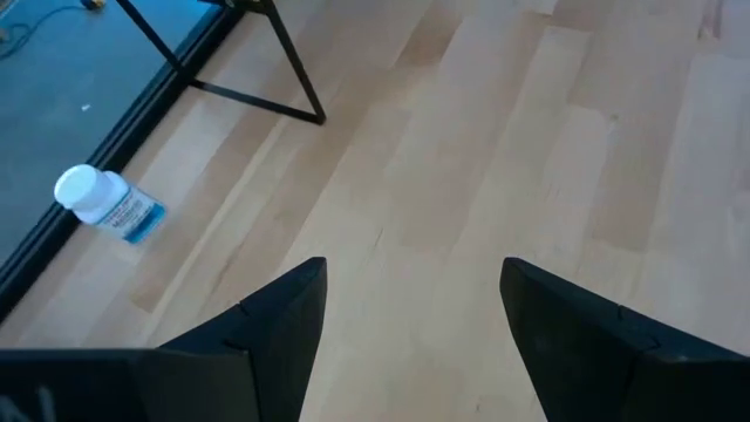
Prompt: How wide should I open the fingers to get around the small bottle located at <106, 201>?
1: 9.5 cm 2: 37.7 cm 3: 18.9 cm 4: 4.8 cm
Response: 4

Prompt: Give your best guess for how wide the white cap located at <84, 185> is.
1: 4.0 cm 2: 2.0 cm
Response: 1

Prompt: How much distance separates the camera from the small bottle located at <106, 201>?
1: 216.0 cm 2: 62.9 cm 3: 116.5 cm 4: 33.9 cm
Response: 4

